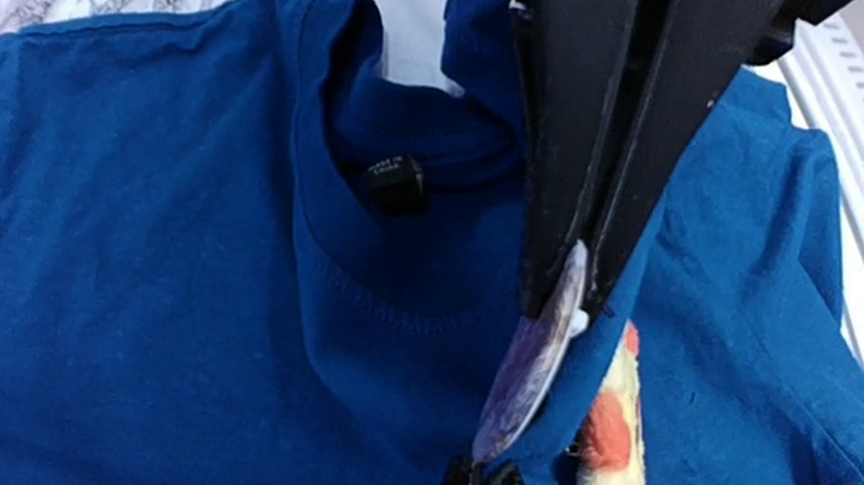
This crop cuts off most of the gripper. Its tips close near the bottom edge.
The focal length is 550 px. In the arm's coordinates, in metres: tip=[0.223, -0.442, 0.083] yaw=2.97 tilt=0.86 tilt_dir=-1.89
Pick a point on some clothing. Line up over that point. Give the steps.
Clothing: at (232, 366)
Going straight down, the gripper lands at: (482, 480)
Offset right in the image ≈ -0.065 m
Offset up in the image ≈ 0.024 m
Image right, in the arm's axes = (cos(yaw), sin(yaw)) = (cos(2.97), sin(2.97)) = (-0.985, 0.171)
Image up, in the arm's axes = (-sin(yaw), cos(yaw)) = (-0.171, -0.985)
Move = offset right × image right + offset up × image up = -0.065 × (-0.985, 0.171) + 0.024 × (-0.171, -0.985) = (0.060, -0.035) m
Target = tip + move = (0.223, -0.442) + (0.060, -0.035) = (0.283, -0.477) m
Length of the move = √(0.060² + (-0.035)²) = 0.069 m
Lined up already (within 0.02 m)? 0.069 ≥ 0.02, so no
